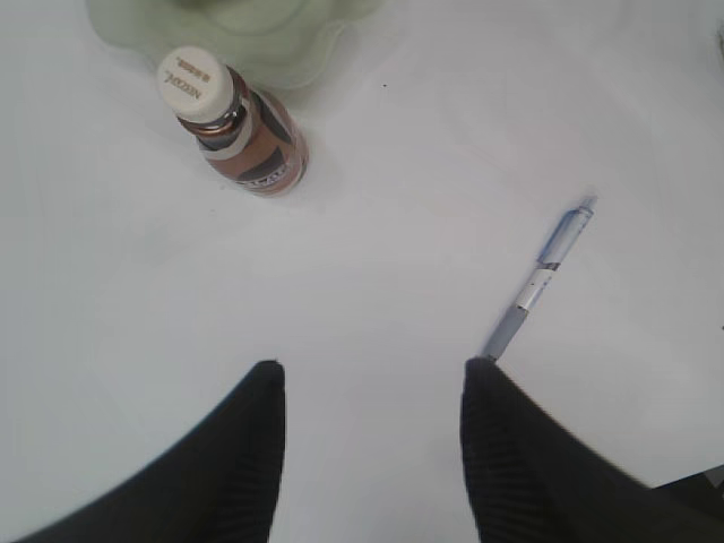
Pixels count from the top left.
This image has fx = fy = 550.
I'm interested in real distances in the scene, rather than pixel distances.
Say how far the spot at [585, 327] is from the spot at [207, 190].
29 cm.

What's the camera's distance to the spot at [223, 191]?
42 cm.

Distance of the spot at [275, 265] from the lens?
41 cm.

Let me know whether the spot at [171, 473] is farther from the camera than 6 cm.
Yes.

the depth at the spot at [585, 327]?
39 cm.

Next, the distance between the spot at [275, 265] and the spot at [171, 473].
34 cm.

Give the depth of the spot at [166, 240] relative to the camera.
42 cm.

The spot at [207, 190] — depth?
42 cm.

